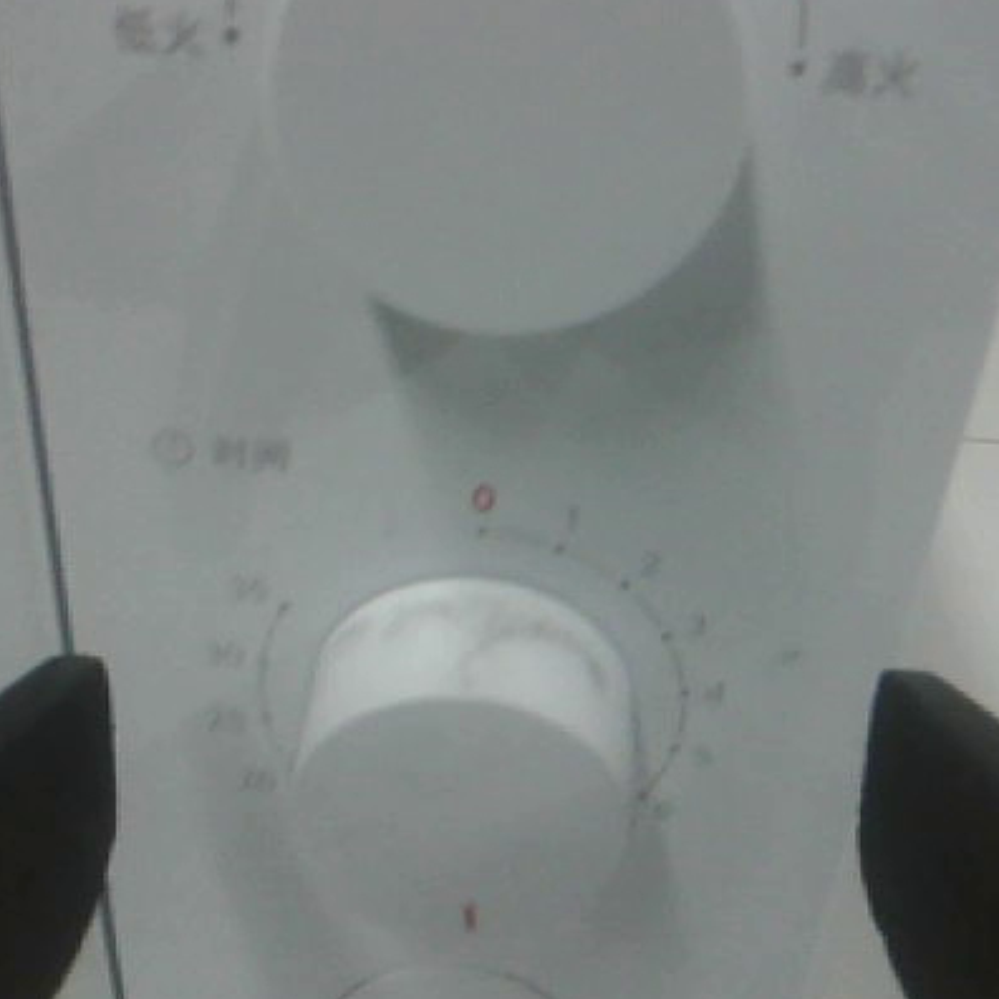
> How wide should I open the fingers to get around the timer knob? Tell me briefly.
3.5 cm wide.
